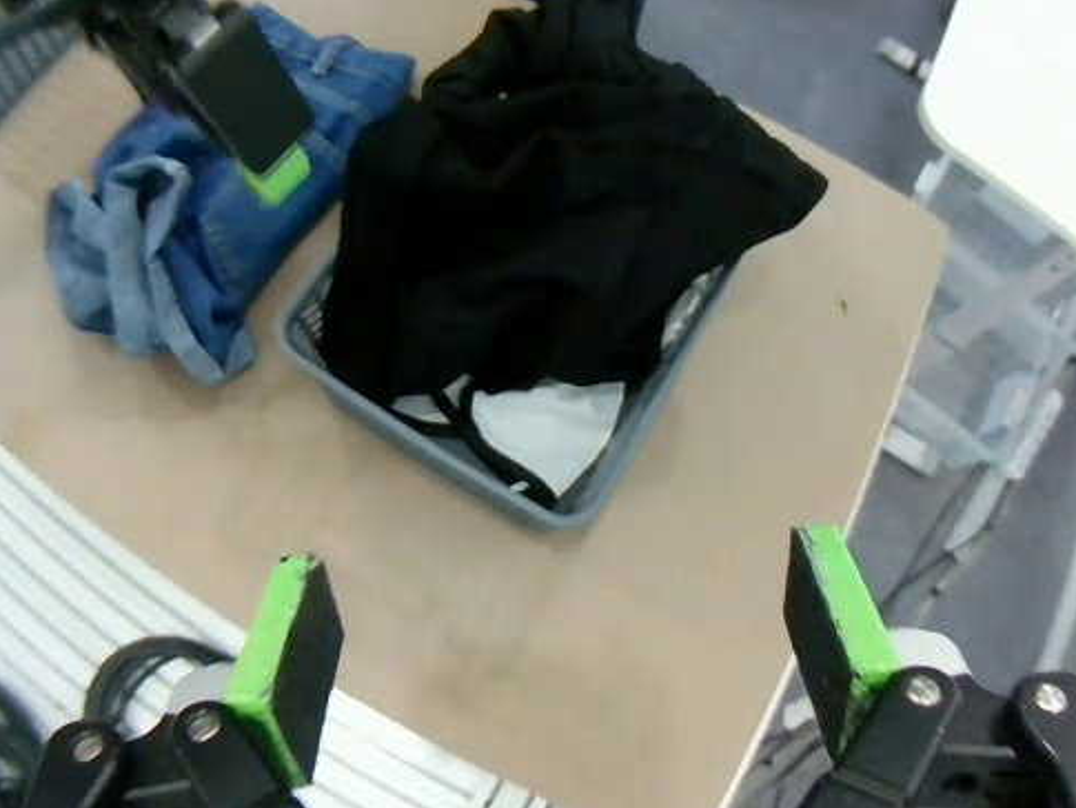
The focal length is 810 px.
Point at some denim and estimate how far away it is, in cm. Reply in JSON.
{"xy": [163, 251], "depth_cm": 51.2}
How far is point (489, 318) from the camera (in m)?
0.477
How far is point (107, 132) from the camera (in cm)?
61.4
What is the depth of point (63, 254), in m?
0.539
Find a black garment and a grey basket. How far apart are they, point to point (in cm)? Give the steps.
Black garment: pixel (533, 211), depth: about 49.4 cm
Grey basket: pixel (300, 325), depth: about 46.8 cm
Difference across the image: about 15.7 cm
Depth difference = 49.4 - 46.8 = 2.6 cm
Straight-line distance = sqrt(difference across the image^2 + depth difference^2) = sqrt(15.7^2 + 2.6^2) = 15.9 cm
